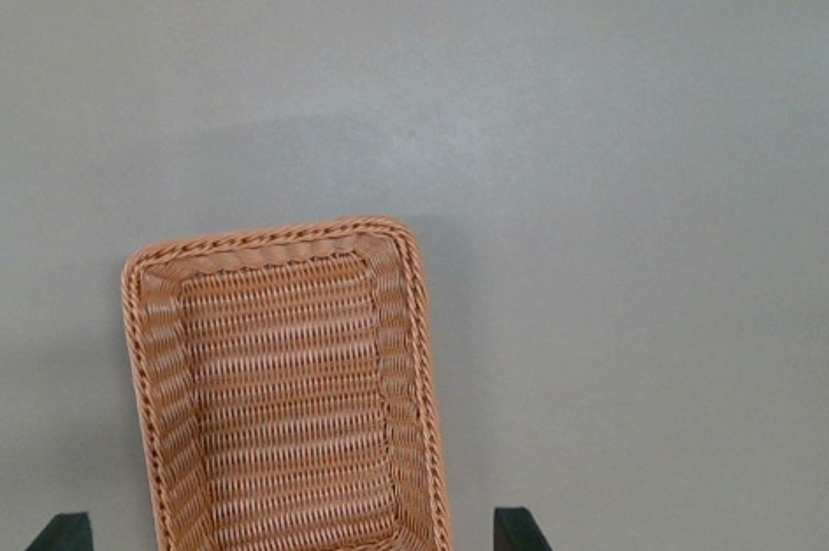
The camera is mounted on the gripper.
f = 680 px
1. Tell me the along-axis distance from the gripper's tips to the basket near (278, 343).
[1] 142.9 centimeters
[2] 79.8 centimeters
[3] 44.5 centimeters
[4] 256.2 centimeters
[3] 44.5 centimeters
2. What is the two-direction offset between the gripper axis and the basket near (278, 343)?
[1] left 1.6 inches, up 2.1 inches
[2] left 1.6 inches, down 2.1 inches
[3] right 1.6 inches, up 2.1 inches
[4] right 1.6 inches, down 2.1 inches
[2] left 1.6 inches, down 2.1 inches
